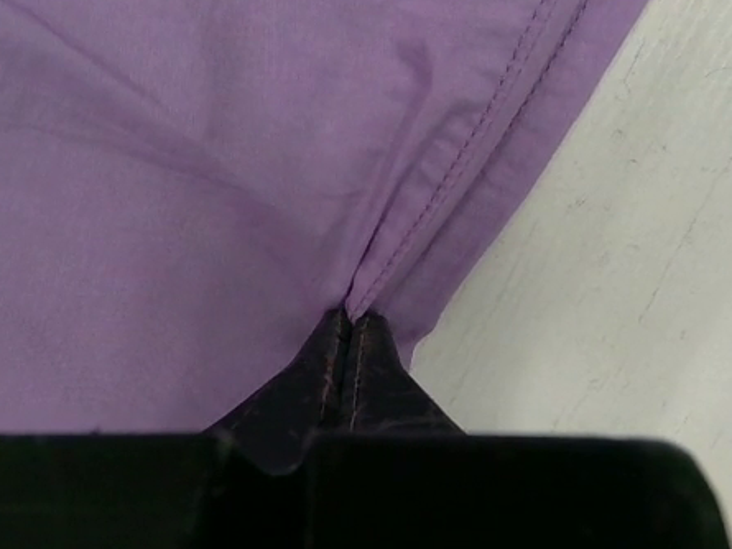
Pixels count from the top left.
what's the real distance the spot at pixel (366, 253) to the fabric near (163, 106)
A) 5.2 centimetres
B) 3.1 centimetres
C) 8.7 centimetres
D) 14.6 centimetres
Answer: A) 5.2 centimetres
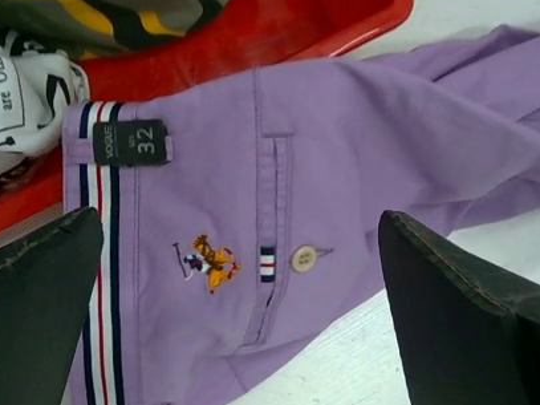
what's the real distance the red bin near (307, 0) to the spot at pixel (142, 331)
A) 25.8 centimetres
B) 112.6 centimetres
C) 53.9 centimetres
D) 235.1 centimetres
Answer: A) 25.8 centimetres
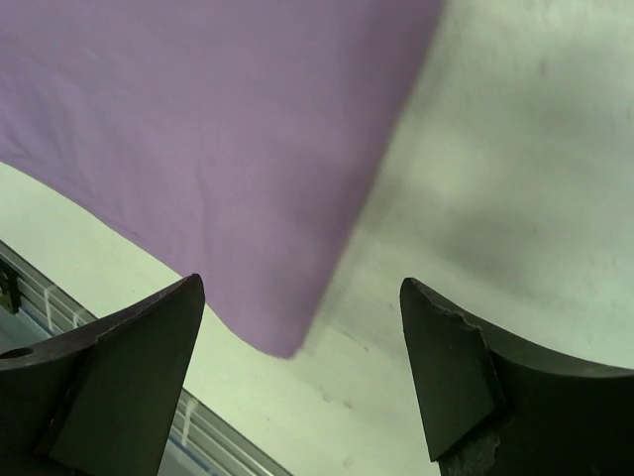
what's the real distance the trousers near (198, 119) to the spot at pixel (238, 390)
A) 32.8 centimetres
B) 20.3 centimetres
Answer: B) 20.3 centimetres
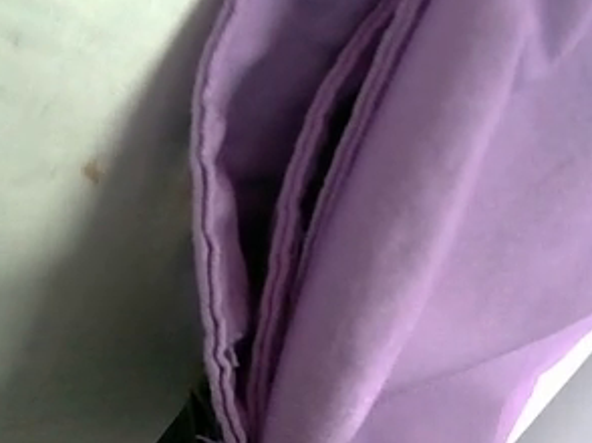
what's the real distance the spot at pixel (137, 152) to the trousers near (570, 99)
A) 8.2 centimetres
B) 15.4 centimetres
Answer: A) 8.2 centimetres
